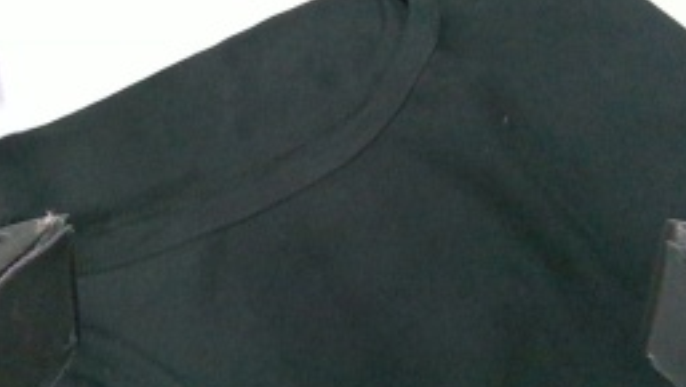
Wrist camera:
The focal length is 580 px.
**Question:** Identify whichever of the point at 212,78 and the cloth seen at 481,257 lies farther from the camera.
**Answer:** The point at 212,78 is farther.

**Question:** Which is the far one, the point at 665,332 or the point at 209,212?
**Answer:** The point at 209,212 is more distant.

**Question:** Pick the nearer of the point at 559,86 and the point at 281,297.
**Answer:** The closer one is the point at 281,297.

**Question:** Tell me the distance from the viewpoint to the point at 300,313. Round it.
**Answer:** Approximately 9 inches.

